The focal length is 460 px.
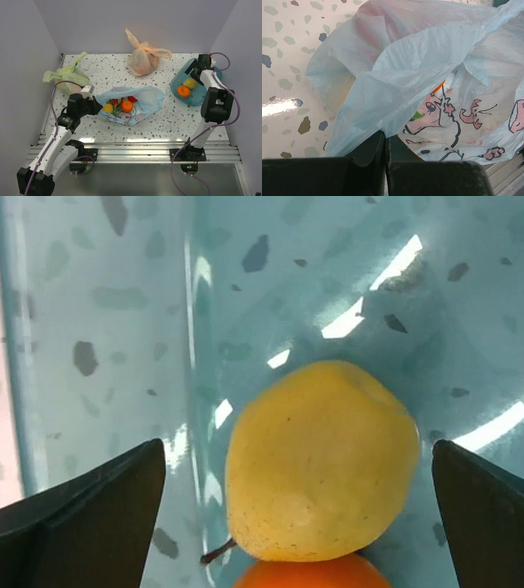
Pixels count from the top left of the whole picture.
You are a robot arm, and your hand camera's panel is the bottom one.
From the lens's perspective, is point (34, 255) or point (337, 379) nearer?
point (337, 379)

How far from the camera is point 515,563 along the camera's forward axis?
0.088 m

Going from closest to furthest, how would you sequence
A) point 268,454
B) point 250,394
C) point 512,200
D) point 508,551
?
1. point 508,551
2. point 268,454
3. point 512,200
4. point 250,394

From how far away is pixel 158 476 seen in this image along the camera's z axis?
14.6 cm

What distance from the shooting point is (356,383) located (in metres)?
0.169

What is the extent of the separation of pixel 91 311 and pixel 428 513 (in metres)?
0.203

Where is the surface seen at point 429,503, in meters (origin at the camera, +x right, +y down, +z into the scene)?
(0.084, 0.056, 0.225)

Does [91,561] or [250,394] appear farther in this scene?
[250,394]

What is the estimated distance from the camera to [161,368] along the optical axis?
0.810 feet

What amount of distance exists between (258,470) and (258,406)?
0.079 feet

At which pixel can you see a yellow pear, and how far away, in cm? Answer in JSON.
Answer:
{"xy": [316, 461], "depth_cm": 15.9}

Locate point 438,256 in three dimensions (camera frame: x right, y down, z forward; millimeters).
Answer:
(80, -62, 204)

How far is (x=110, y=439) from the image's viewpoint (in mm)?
262

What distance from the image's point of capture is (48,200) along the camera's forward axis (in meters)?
0.246

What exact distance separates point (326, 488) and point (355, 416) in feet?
0.090

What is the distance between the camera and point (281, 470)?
0.163 metres

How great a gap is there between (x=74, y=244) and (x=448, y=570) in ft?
0.838

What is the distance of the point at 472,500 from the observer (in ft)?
0.360
